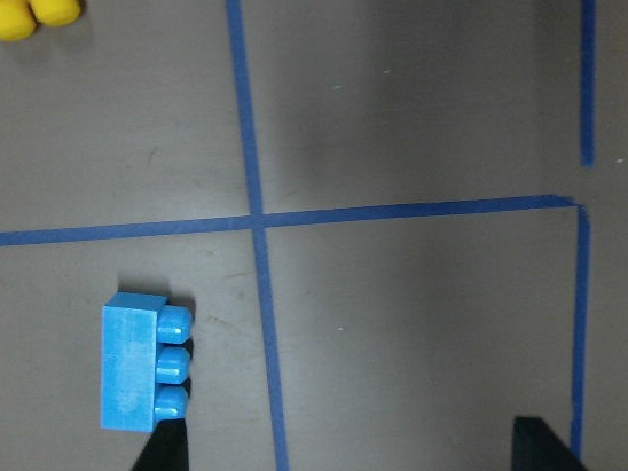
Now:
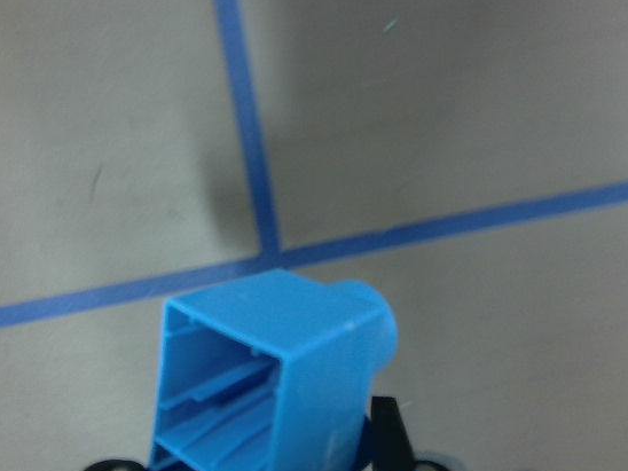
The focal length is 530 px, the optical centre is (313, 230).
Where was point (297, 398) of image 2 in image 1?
moved
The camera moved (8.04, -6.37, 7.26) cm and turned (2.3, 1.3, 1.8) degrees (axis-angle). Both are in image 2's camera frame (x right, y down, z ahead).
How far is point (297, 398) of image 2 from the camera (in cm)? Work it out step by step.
Same point in image 1: it moved, so can't triangulate
Depth ≈ 12.1 cm
